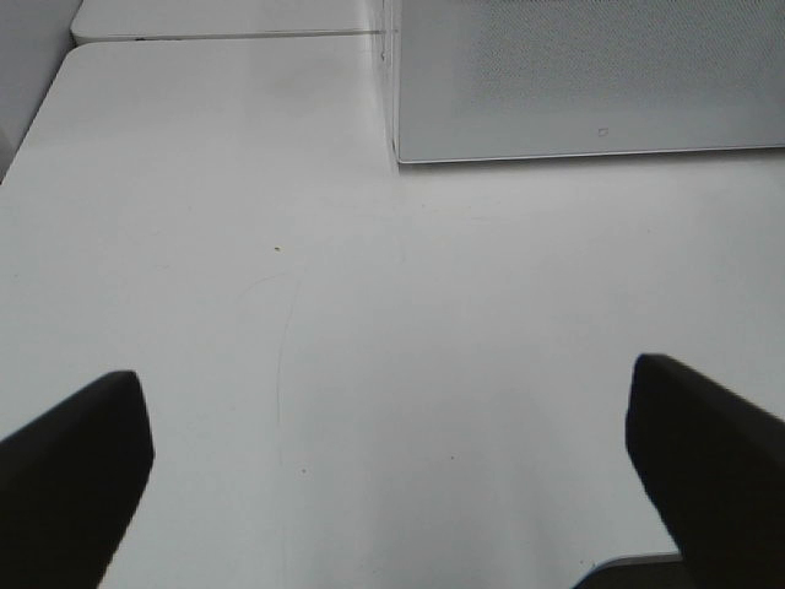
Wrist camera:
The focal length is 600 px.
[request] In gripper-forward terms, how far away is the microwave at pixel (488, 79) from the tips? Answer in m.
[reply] around 0.393 meters
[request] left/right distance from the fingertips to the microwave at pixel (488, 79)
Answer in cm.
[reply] right by 8.3 centimeters
